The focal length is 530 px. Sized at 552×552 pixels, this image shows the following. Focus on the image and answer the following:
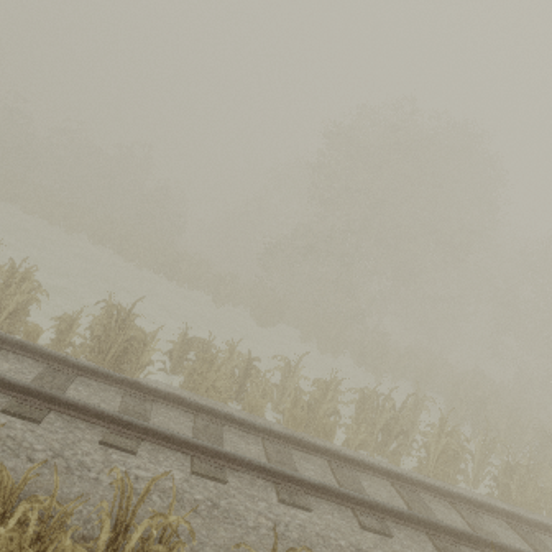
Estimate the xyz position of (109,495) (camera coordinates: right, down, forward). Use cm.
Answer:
(-181, 235, 657)

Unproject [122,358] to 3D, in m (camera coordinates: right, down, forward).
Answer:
(-3.07, 1.57, 11.50)

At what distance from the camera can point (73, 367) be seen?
905 centimetres

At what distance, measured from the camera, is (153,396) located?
9.26m

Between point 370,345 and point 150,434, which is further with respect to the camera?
point 370,345

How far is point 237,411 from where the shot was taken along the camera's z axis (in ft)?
36.2

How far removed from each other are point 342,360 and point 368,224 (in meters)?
7.05

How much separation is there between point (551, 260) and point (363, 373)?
1660 centimetres

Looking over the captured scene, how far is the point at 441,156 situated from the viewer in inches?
1167

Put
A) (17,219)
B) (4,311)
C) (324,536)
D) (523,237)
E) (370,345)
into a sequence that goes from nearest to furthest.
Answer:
(324,536) < (4,311) < (370,345) < (17,219) < (523,237)

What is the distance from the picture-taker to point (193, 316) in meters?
23.8

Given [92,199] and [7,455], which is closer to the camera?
[7,455]

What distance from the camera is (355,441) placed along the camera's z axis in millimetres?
12517

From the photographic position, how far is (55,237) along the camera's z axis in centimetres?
3083

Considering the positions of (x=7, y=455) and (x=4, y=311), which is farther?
(x=4, y=311)

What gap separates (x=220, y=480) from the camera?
7471mm

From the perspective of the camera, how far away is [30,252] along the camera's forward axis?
80.8 feet

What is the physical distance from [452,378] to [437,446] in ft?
45.1

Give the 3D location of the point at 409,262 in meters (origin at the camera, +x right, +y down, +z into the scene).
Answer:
(7.53, -0.89, 29.09)

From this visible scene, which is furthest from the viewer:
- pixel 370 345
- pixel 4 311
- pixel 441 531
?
pixel 370 345

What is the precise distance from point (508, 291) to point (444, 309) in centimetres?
432

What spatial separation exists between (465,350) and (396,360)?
24353 millimetres
